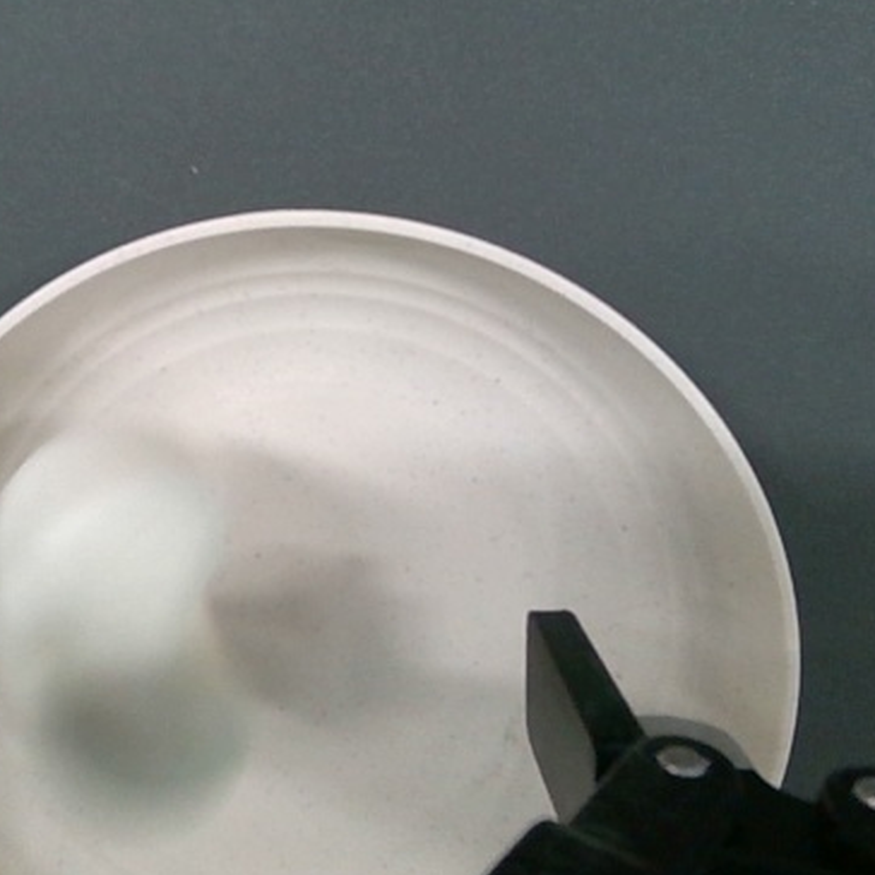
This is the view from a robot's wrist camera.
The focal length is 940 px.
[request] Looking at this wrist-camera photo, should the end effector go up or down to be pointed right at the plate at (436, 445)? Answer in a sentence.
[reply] Move up in the image.
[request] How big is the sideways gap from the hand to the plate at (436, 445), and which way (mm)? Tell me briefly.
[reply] Just about 36 mm to the right.
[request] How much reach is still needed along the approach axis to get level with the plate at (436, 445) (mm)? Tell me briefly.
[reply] Something like 42 mm.
